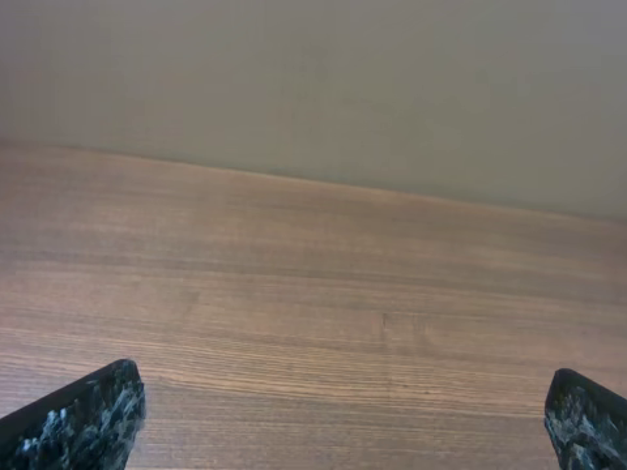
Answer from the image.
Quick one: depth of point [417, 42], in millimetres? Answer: 533 millimetres
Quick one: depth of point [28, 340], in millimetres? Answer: 316 millimetres
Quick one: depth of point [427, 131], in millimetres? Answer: 591 millimetres
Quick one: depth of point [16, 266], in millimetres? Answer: 383 millimetres
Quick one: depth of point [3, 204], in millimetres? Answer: 468 millimetres
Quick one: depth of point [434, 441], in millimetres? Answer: 275 millimetres
